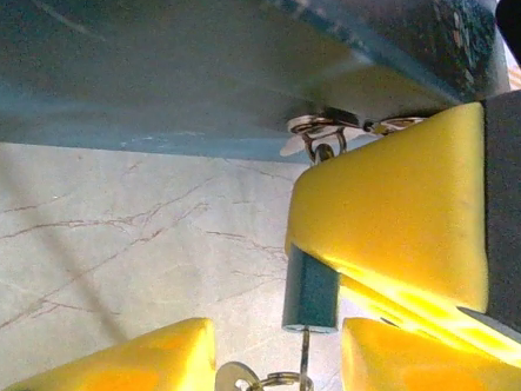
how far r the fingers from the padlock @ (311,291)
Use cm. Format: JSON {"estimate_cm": 1.2}
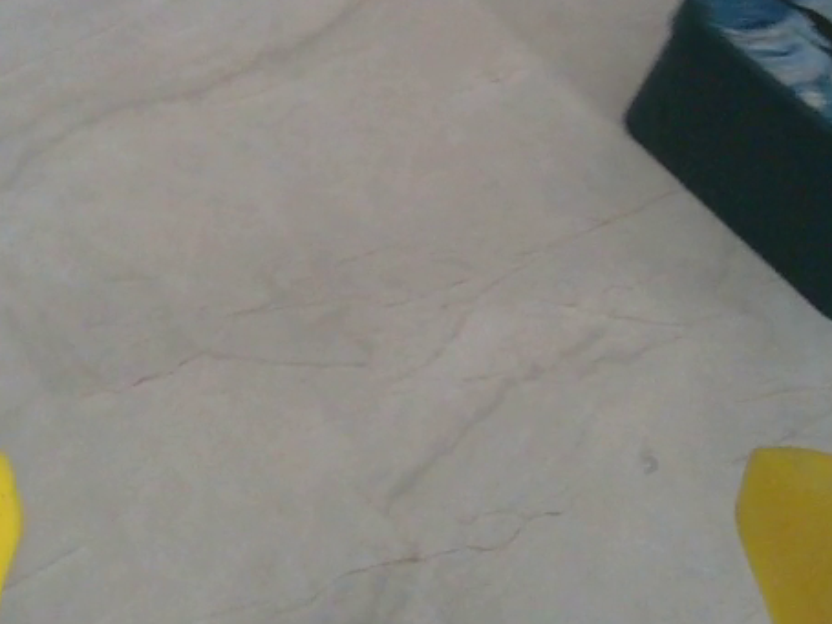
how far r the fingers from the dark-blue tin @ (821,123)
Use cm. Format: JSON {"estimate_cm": 20.8}
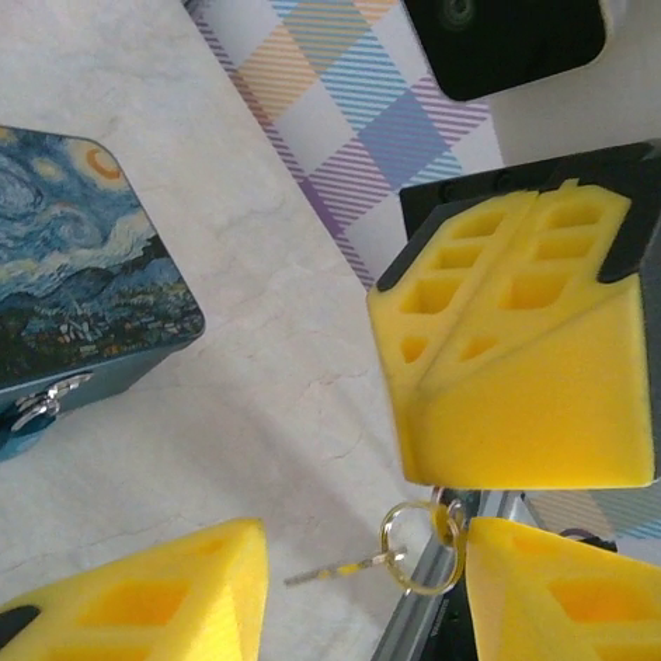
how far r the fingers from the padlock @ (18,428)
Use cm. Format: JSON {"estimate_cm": 21.7}
